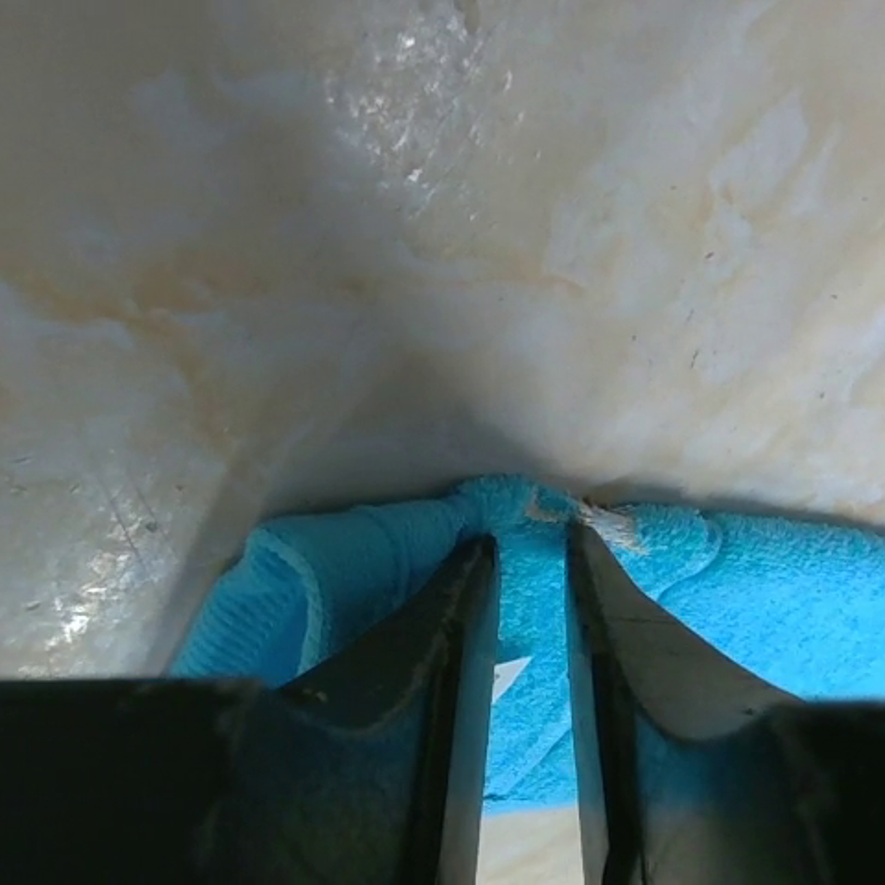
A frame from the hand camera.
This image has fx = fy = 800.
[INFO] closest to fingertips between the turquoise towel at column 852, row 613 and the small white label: the small white label
